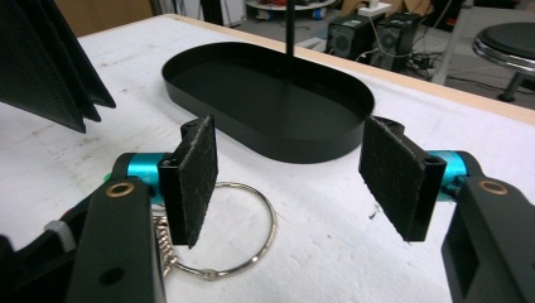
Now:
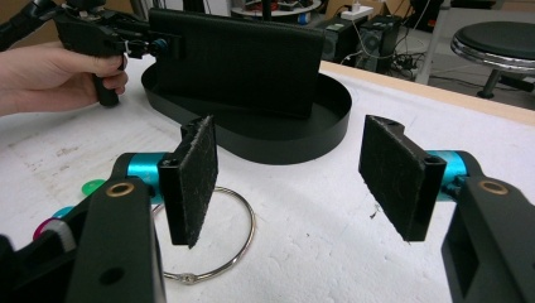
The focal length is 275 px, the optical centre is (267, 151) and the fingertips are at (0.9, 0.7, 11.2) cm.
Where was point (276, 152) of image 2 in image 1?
[297, 150]
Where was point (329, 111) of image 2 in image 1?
[350, 111]
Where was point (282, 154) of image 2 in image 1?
[302, 153]
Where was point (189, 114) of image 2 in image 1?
[209, 108]
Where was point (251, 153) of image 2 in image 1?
[271, 151]
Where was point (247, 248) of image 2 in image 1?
[267, 246]
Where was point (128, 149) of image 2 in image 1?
[148, 141]
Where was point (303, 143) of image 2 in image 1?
[323, 142]
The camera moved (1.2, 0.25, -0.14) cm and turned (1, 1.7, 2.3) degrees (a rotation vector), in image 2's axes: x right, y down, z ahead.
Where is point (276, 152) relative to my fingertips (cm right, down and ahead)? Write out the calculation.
In image 1: (297, 150)
Lens distortion: small
With the camera's turn undone = (297, 150) rotated by (-1, -1.7, -2.3) degrees = (289, 154)
Disparity in x = 289 − 276 = 13 px
Pixels from centre = 289 − 267 = 22 px
Depth = (focal length × move right − pixels from centre × move ahead) / disparity = (275 × 1.2 − 22 × (-0.14)) / 13 = (330 − (-3.08)) / 13 = 333.08 / 13 = 25.6 cm
Right of the camera = (x − centre x) × depth / focal length = (276 − 267) × 25.6 / 275 = 0.8 cm
Down from the camera = (y − centre y) × depth / focal length = (152 − 151) × 25.6 / 275 = 0.1 cm
Offset = (right, down, depth) − fingertips = (0.8, 0.1, 25.6) − (0.9, 0.7, 11.2) = (-0.1, -0.6, 14.4) cm
Would the fingertips close on that exact spot? no
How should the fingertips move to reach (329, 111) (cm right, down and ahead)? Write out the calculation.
In image 1: (350, 111)
Lens distortion: small
With the camera's turn undone = (350, 111) rotated by (-1, -1.7, -2.3) degrees = (339, 113)
Disparity in x = 339 − 329 = 10 px
Pixels from centre = 339 − 267 = 72 px
Depth = (focal length × move right − pixels from centre × move ahead) / disparity = (275 × 1.2 − 72 × (-0.14)) / 10 = (330 − (-10.08)) / 10 = 340.08 / 10 = 34.0 cm
Right of the camera = (x − centre x) × depth / focal length = (329 − 267) × 34.0 / 275 = 7.7 cm
Down from the camera = (y − centre y) × depth / focal length = (111 − 151) × 34.0 / 275 = -4.9 cm
Offset = (right, down, depth) − fingertips = (7.7, -4.9, 34.0) − (0.9, 0.7, 11.2) = (6.8, -5.6, 22.8) cm
Would the fingertips close on that exact spot? no
